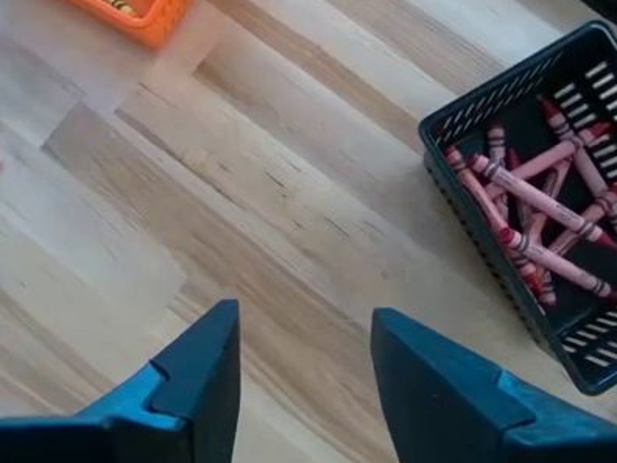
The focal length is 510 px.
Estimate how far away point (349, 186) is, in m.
0.299
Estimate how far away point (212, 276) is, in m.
0.293
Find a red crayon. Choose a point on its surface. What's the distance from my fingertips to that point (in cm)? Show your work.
Where the fingertips would meet: pixel (319, 326), depth ≈ 10.9 cm
Red crayon: pixel (561, 214), depth ≈ 27.0 cm
Forward = object depth - fingertip depth = 27.0 - 10.9 = 16.1 cm
Right of the fingertips ≈ 14.6 cm
Down from the fingertips ≈ -3.2 cm
Straight-line distance = sqrt(forward^2 + right^2 + down^2) = sqrt(16.1^2 + 14.6^2 + (-3.2)^2) = 22.0 cm
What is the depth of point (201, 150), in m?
0.301
